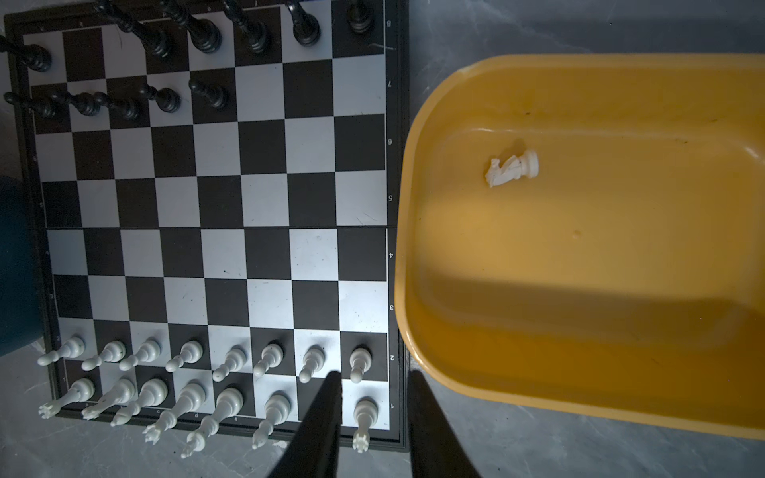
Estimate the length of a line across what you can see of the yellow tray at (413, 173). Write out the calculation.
Real size ≈ 16.4 cm
Edges: (579, 55), (579, 413)
Size in the image = 413 - 55 = 358 px
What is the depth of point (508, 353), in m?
0.17
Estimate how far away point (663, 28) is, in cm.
17.5
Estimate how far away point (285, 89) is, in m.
0.19
